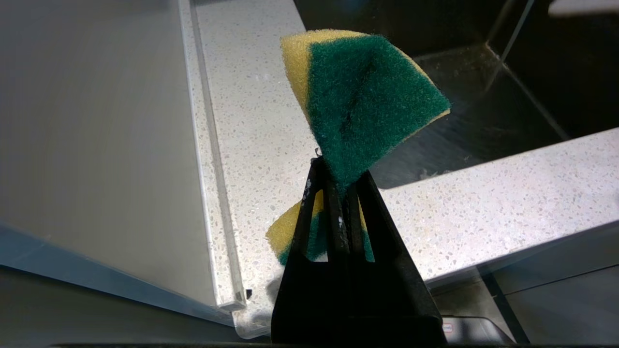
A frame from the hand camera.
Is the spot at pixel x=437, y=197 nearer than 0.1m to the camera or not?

no

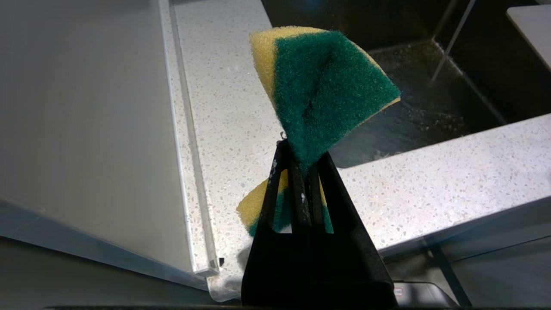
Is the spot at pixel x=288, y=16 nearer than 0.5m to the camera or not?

no

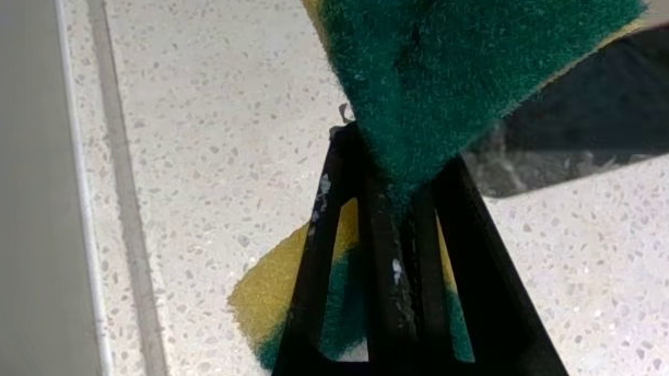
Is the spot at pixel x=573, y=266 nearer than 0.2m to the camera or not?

no

